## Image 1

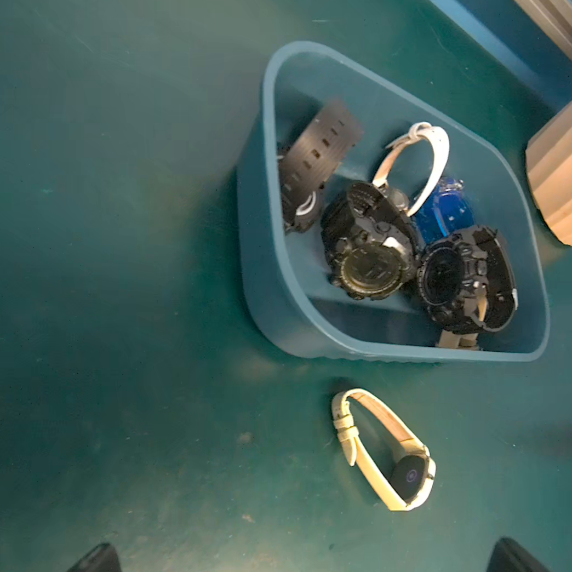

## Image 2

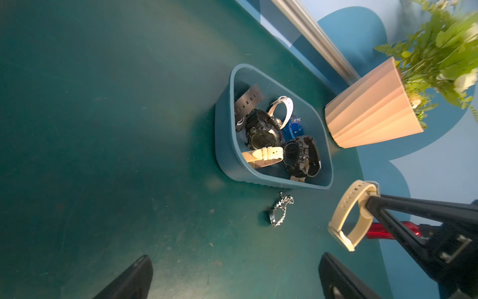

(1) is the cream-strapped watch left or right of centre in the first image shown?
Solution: right
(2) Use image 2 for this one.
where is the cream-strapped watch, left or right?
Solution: right
